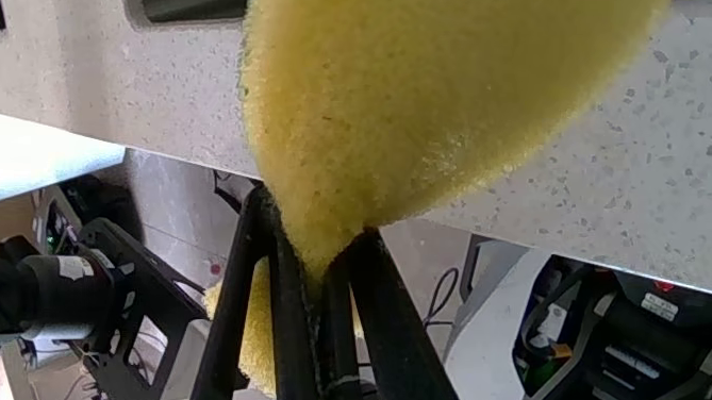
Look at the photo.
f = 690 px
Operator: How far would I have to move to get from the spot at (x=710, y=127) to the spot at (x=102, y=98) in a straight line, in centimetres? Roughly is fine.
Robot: 48
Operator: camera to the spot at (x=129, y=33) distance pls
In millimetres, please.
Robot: 526
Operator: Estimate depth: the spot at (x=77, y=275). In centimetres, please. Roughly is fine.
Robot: 66
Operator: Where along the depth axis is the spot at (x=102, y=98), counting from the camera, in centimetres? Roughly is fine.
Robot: 59
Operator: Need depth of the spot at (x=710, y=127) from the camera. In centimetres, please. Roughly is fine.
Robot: 26
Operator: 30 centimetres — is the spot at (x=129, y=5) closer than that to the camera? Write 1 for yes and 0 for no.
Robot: 0
